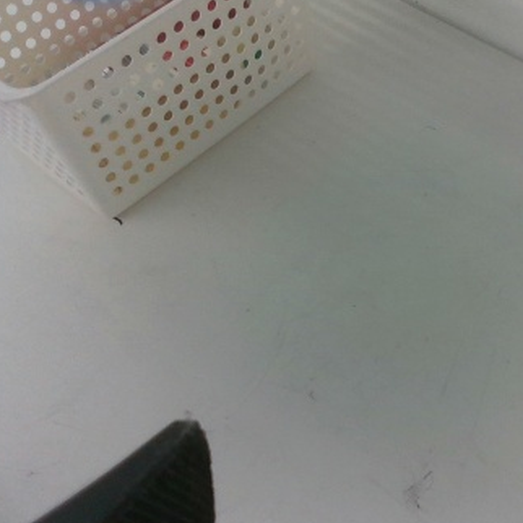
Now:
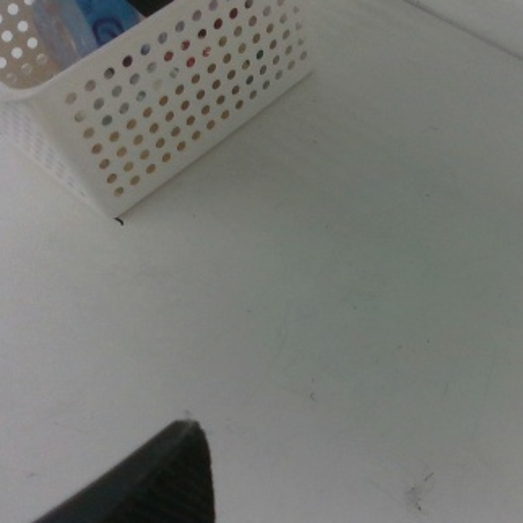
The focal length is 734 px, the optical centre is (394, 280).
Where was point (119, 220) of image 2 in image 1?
[118, 219]
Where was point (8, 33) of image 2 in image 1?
[7, 33]
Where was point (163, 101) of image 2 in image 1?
[161, 100]
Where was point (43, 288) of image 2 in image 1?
[42, 287]
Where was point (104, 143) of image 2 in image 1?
[103, 142]
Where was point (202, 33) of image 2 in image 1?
[200, 33]
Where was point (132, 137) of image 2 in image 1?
[131, 136]
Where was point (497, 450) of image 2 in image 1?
[496, 448]
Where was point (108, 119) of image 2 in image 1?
[107, 118]
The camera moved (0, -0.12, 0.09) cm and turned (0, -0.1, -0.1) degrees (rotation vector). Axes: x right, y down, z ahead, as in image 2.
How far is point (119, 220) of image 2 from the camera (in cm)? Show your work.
In image 1: (118, 219)
Lens distortion: small
Without the rotation = (118, 219) rotated by (0, 0.1, 0.1) degrees = (120, 219)
Parallax in x = 120 − 119 = 1 px, too small to triangulate
Estimated depth ≈ 59.4 cm
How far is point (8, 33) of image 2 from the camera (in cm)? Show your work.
In image 1: (7, 33)
Lens distortion: small
Without the rotation = (7, 33) rotated by (0, 0.1, 0.1) degrees = (9, 33)
Parallax in x = 9 − 8 = 1 px, too small to triangulate
Estimated depth ≈ 59.8 cm
